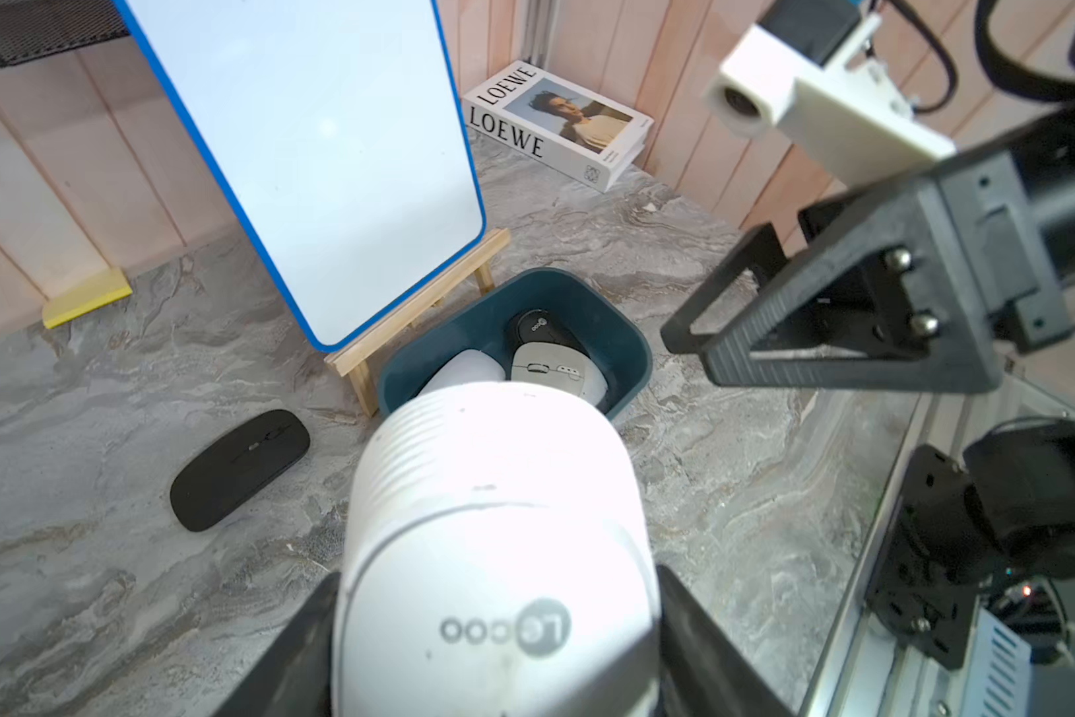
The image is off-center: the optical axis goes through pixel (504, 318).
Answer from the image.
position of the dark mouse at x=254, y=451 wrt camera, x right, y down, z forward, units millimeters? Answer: [-205, 96, 375]
